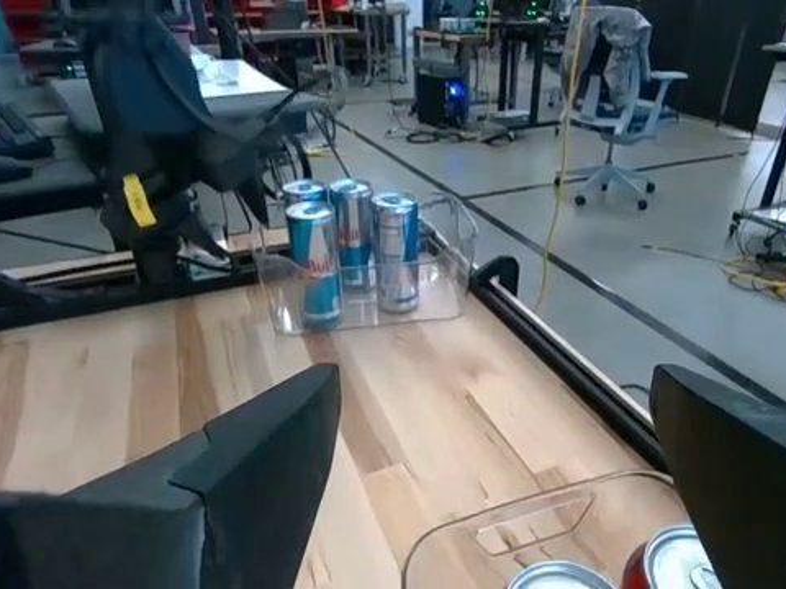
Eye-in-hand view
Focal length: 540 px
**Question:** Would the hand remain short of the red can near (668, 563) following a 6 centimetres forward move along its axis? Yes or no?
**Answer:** Yes

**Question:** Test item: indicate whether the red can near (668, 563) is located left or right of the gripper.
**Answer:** right

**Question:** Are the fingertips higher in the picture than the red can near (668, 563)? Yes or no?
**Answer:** Yes

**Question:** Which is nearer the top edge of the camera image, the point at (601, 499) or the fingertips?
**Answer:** The fingertips

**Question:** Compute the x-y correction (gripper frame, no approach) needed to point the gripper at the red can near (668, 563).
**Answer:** 8.9 centimetres to the right and 13.9 centimetres down

